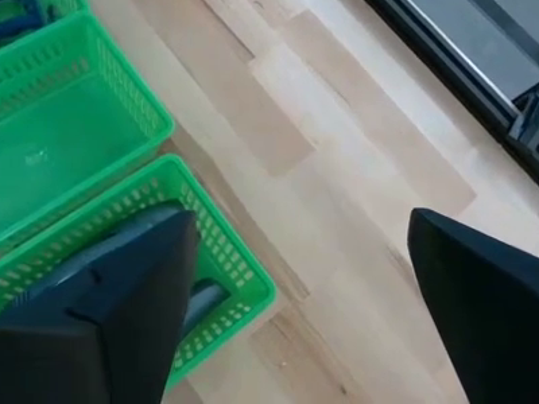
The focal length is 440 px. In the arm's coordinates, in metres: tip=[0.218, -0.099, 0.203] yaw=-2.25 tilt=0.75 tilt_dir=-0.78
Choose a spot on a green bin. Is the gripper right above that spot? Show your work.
Green bin: pixel (18, 136)
Where the gripper would land: (263, 296)
Offset right in the image ≈ -0.179 m
Offset up in the image ≈ 0.113 m
Image right, in the arm's axes = (cos(yaw), sin(yaw)) = (cos(-2.25), sin(-2.25)) = (-0.628, -0.778)
Image up, in the arm's axes = (-sin(yaw), cos(yaw)) = (0.778, -0.628)
Move = offset right × image right + offset up × image up = -0.179 × (-0.628, -0.778) + 0.113 × (0.778, -0.628) = (0.200, 0.068) m
Target = tip + move = (0.218, -0.099) + (0.200, 0.068) = (0.418, -0.031) m
Length of the move = √(0.200² + 0.068²) = 0.211 m
Lined up (within 0.02 m)? 0.211 ≥ 0.02, so no
